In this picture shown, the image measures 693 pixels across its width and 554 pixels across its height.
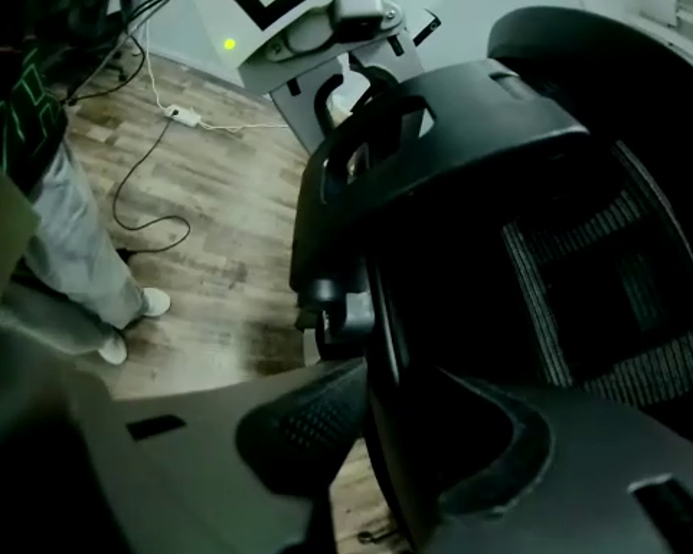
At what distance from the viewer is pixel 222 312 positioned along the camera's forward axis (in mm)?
933

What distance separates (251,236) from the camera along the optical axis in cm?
111.7

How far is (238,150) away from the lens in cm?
123.4

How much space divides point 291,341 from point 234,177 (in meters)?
0.96

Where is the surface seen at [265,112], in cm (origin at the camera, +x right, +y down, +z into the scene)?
(-70.7, -127.2, 146.1)

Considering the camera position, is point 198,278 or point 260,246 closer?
point 198,278

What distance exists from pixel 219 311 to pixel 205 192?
0.63 meters

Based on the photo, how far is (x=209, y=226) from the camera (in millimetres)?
1017

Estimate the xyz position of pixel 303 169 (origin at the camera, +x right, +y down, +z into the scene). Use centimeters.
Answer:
(-33.4, -76.3, 146.6)

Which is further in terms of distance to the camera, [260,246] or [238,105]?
[238,105]

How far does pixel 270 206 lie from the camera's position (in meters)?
1.23

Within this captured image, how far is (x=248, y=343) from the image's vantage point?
94.3cm

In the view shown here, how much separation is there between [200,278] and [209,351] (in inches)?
12.41

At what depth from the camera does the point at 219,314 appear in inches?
36.48

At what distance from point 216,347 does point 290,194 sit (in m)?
0.94

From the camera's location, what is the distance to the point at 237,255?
1.05 m
